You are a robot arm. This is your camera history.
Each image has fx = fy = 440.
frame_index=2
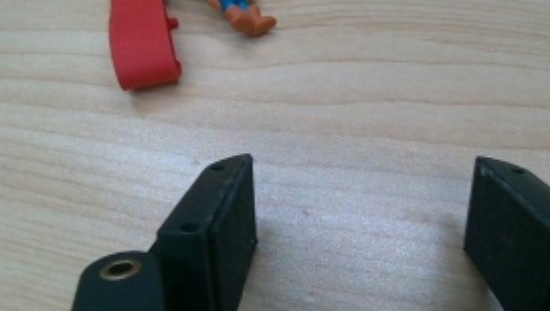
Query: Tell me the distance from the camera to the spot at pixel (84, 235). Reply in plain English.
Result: The camera is 4.5 inches from the spot at pixel (84, 235).
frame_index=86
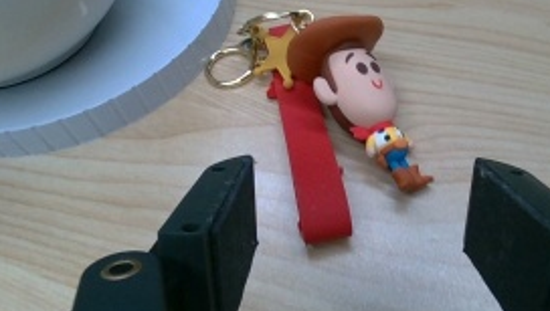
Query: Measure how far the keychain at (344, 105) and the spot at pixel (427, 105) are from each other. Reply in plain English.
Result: It comes to 1.7 inches.
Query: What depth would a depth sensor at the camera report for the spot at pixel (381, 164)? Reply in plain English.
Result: 6.0 inches.
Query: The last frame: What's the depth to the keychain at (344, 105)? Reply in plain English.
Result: The depth is 6.2 inches.
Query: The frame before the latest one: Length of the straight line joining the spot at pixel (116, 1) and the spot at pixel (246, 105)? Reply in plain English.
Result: Just about 2.2 inches.
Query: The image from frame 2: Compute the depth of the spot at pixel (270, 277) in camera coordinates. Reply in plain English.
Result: 4.2 inches, roughly.
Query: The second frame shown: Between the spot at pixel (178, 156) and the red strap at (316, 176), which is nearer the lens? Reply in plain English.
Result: The red strap at (316, 176) is closer to the camera.
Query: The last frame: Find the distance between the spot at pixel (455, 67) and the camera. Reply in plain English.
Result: The camera is 7.3 inches from the spot at pixel (455, 67).
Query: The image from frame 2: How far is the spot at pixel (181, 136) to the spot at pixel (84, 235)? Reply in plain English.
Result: Somewhere around 1.4 inches.
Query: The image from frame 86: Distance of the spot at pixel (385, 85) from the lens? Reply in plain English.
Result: About 6.2 inches.
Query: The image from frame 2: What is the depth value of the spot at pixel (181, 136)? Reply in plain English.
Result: 5.1 inches, roughly.
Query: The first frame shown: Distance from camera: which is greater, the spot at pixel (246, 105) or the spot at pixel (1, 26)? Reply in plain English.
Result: My answer is the spot at pixel (1, 26).
